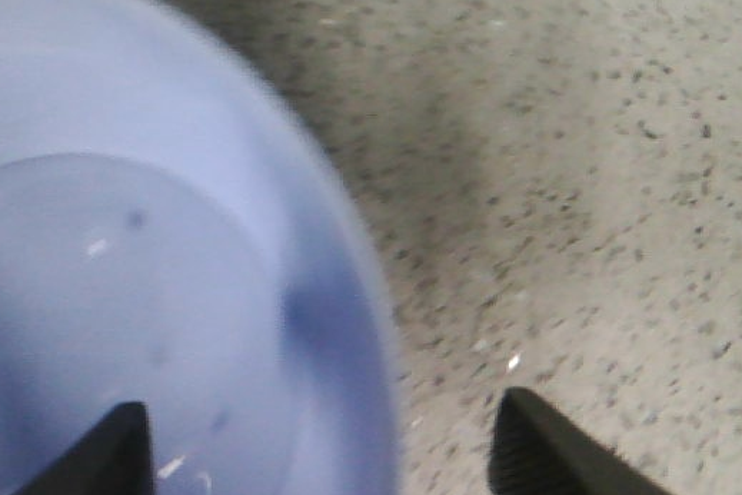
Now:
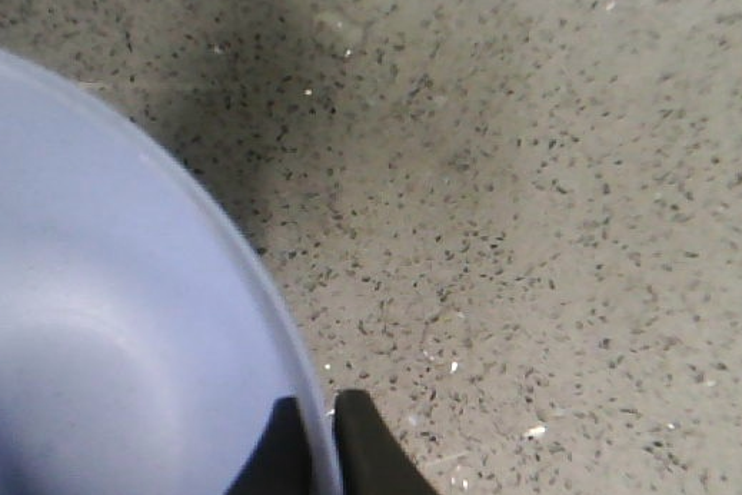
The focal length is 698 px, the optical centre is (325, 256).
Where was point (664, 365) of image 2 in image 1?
out of view
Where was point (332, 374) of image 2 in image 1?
hidden
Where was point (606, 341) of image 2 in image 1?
[710, 327]
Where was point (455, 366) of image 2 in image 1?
[516, 360]
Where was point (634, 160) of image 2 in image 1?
out of view
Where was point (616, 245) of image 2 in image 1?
[722, 206]
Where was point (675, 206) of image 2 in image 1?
out of view
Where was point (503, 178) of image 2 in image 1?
[576, 123]
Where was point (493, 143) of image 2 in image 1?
[563, 80]
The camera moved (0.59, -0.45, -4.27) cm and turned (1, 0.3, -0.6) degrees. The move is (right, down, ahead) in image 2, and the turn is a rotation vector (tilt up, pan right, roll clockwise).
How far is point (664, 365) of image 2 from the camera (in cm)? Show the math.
Same point in image 1: out of view, so can't triangulate
Depth ≈ 20.6 cm
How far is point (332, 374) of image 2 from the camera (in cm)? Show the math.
Same point in image 1: hidden, so can't triangulate
Depth ≈ 21.3 cm
